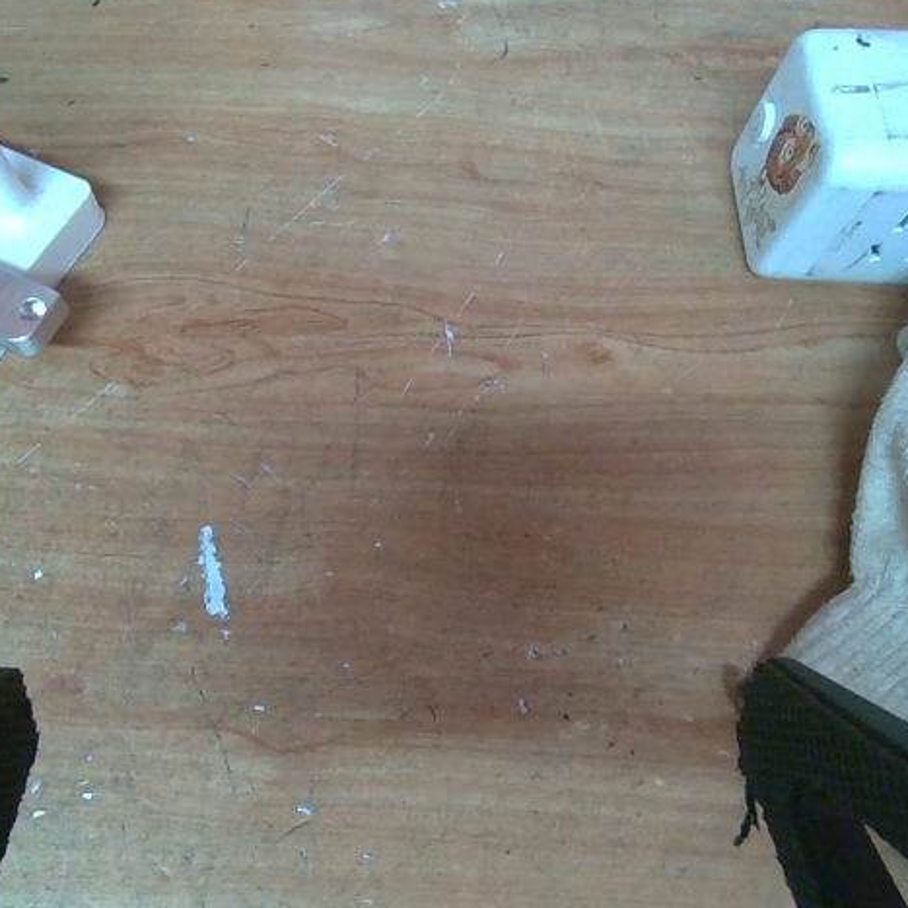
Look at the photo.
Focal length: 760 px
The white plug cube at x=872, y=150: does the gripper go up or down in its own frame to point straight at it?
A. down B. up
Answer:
B
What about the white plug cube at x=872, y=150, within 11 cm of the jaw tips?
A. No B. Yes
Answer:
A
